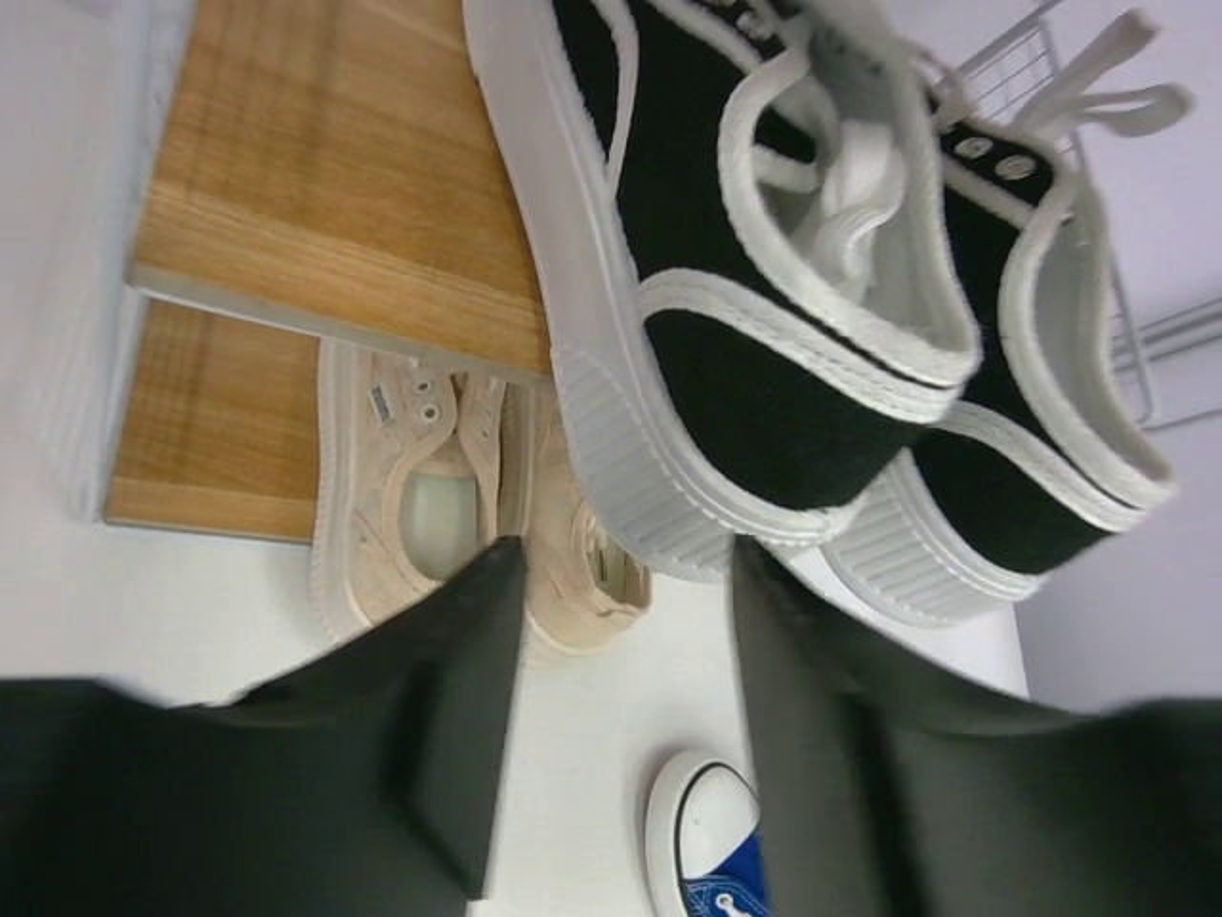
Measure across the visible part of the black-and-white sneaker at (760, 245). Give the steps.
Physical size ≈ 9.7 cm
Edges: (545, 300), (939, 201)
Size in pixels = √((939 − 545)² + (300 − 201)²) = 406 px
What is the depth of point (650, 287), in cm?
16.2
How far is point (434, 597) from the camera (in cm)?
10.8
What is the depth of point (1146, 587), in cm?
72.5
